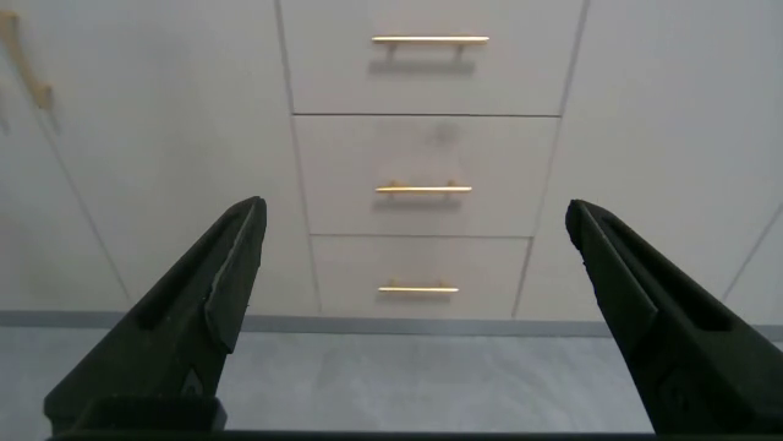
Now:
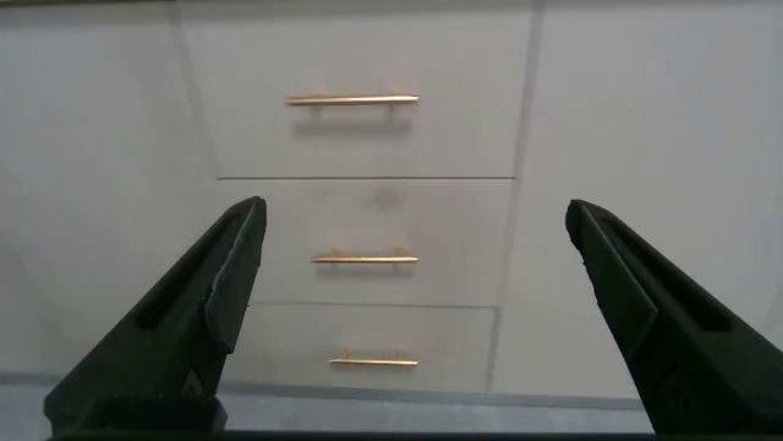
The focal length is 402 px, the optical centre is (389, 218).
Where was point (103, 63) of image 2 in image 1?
out of view
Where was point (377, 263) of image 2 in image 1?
[430, 196]
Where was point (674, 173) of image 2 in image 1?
[693, 110]
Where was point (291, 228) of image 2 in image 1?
[357, 162]
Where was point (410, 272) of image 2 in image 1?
[459, 204]
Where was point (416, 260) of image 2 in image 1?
[467, 191]
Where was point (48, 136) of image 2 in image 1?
[141, 73]
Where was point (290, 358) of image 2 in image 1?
[338, 291]
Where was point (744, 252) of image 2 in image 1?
[743, 182]
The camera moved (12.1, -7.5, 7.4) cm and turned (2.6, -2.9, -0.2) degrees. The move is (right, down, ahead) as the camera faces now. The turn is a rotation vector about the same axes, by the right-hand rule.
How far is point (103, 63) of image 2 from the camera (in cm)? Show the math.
In image 1: out of view, so can't triangulate
Estimated depth ≈ 45.6 cm
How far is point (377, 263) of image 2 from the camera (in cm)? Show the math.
In image 1: (430, 196)
Lens distortion: small
Corrected for the turn = (430, 196) rotated by (-2.6, 2.9, 0.2) degrees = (451, 214)
Disparity in x = 451 - 377 = 74 px
Pixels from centre = 451 - 389 = 62 px
Depth = (focal length * move right - pixels from centre * move ahead) / disparity = (402 * 12.1 - 62 * 7.4) / 74 = (4864.2 - 458.8) / 74 = 4405.4 / 74 = 59.5 cm
